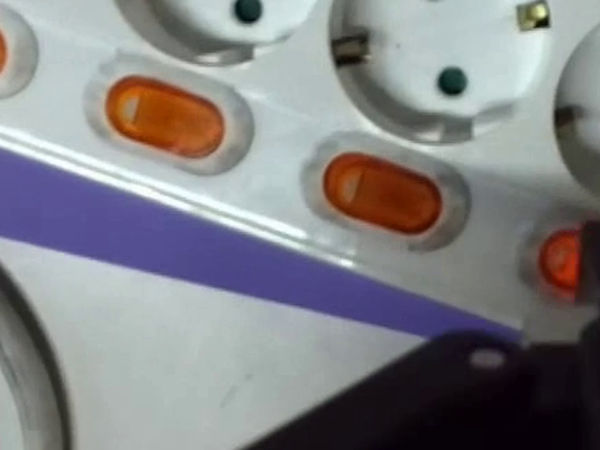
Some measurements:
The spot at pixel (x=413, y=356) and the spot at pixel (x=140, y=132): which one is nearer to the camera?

The spot at pixel (x=413, y=356).

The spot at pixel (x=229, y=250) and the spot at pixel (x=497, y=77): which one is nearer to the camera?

The spot at pixel (x=497, y=77).

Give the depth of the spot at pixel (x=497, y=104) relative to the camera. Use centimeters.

Approximately 19 cm.

